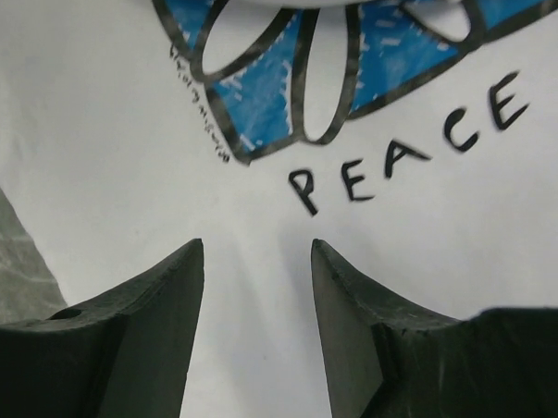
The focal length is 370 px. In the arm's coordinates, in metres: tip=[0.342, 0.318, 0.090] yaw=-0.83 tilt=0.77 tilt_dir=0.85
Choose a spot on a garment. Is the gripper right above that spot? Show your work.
Garment: pixel (143, 120)
Where the gripper would land: (273, 220)
Gap right in the picture ~ -0.078 m
Gap up in the picture ~ 0.059 m
Picture right, in the arm's axes = (cos(yaw), sin(yaw)) = (cos(-0.83), sin(-0.83)) = (0.675, -0.738)
Picture up, in the arm's axes = (-sin(yaw), cos(yaw)) = (0.738, 0.675)
Move = gap right * picture right + gap up * picture up = -0.078 * (0.675, -0.738) + 0.059 * (0.738, 0.675) = (-0.009, 0.097) m
Goal = tip + move = (0.342, 0.318) + (-0.009, 0.097) = (0.333, 0.415) m
Distance to move = sqrt((-0.009)**2 + 0.097**2) = 0.097 m
Lined up (within 0.02 m)? 0.097 >= 0.02, so no
